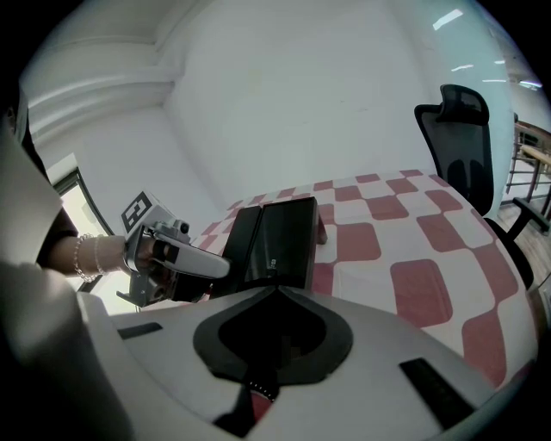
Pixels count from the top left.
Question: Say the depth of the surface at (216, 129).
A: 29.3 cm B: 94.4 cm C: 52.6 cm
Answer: B

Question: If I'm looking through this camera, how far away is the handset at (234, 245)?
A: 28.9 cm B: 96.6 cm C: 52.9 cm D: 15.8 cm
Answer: D

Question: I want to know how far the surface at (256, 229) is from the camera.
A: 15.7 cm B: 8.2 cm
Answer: A

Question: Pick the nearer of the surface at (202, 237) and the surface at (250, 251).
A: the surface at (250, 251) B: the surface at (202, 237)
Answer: A

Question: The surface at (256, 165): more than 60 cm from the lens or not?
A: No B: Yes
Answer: B

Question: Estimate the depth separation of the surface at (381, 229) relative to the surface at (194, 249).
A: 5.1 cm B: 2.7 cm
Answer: A

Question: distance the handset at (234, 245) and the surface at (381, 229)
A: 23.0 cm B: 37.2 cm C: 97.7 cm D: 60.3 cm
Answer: A

